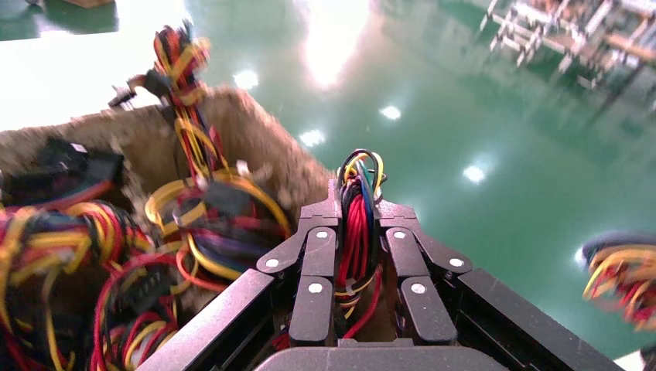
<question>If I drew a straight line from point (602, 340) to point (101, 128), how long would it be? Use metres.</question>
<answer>1.61 meters</answer>
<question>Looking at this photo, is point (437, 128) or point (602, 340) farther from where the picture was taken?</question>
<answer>point (437, 128)</answer>
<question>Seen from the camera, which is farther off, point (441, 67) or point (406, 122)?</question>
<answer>point (441, 67)</answer>
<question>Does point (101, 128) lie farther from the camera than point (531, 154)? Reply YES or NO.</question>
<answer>NO</answer>
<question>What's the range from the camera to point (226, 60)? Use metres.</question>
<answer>2.02 meters</answer>
